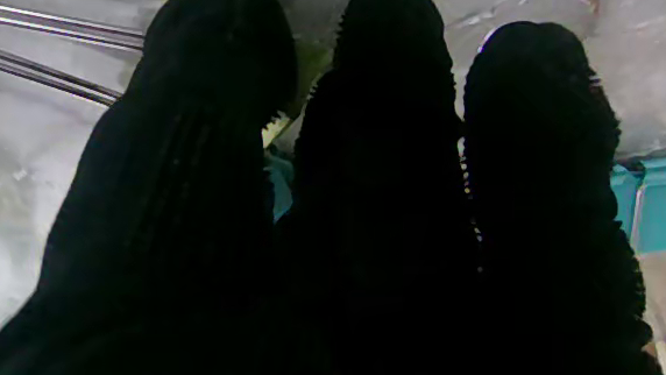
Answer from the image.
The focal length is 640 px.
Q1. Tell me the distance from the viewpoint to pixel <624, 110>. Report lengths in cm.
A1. 16.0cm

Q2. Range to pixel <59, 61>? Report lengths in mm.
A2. 128mm

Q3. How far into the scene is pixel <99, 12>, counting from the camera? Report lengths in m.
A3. 0.115m

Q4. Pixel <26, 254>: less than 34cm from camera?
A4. Yes

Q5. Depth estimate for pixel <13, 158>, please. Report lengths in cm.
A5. 16.7cm

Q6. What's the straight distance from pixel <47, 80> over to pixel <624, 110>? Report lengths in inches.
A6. 5.4in

